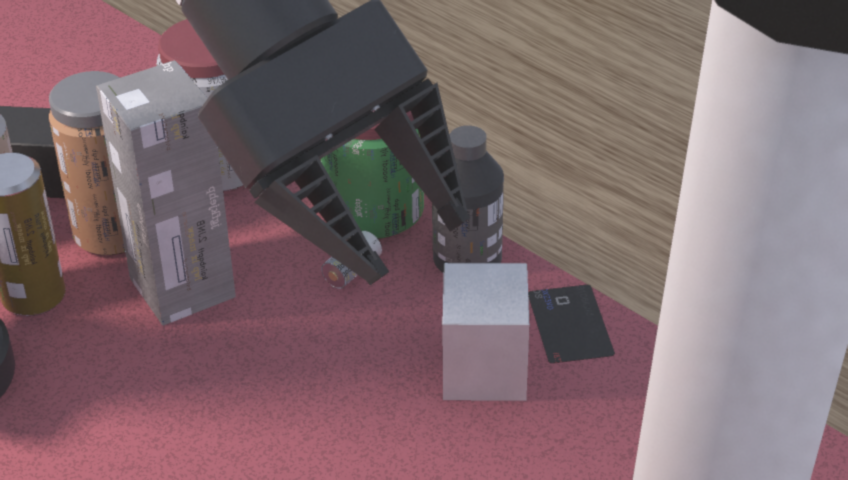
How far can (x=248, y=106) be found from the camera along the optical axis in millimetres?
856

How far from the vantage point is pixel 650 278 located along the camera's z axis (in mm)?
2257

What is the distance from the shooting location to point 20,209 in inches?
48.91

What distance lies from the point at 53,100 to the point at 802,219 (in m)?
0.830

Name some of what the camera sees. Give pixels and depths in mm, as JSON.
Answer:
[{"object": "card", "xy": [570, 324], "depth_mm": 1299}, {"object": "bottle", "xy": [479, 201], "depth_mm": 1291}]

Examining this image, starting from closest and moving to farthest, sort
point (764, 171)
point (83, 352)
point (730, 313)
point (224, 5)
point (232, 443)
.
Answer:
point (764, 171)
point (730, 313)
point (224, 5)
point (232, 443)
point (83, 352)

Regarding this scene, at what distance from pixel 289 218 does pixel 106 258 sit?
52.8 centimetres

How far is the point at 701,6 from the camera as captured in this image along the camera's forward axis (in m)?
2.800

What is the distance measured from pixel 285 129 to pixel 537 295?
0.506 metres

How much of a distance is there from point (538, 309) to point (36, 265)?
16.00 inches

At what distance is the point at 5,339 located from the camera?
124.7cm

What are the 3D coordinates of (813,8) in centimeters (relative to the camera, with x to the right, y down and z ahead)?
(12.6, -7.5, 51.7)

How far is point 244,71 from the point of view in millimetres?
863

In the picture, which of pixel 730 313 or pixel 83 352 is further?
pixel 83 352

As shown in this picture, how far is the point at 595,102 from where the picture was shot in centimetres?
258.4

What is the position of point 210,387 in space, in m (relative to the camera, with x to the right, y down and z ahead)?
(-0.167, 0.115, 1.251)

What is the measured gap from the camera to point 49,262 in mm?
1291

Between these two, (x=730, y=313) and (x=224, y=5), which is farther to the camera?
(x=224, y=5)
